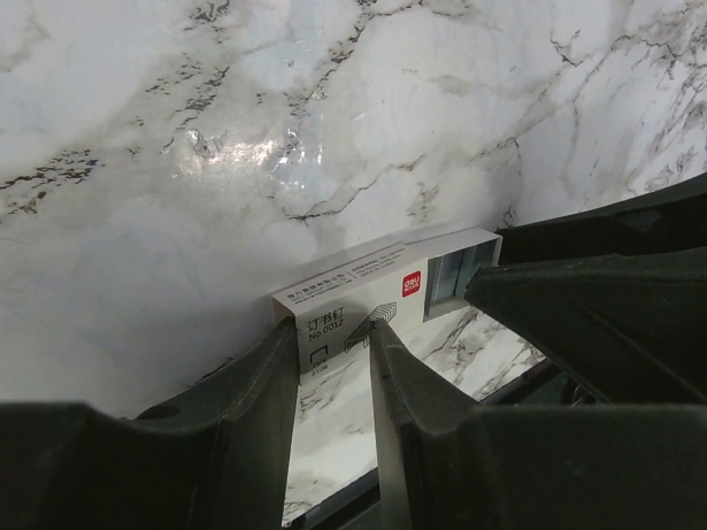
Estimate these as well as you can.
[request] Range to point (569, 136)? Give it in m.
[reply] about 0.210 meters
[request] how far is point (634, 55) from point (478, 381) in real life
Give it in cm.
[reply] about 18.5 centimeters
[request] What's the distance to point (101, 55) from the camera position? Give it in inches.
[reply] about 3.5 inches
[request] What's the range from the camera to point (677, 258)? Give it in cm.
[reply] about 13.0 centimeters
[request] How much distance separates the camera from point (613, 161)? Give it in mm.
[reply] about 248 millimeters
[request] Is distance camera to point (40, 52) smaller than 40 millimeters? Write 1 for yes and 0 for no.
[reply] 0
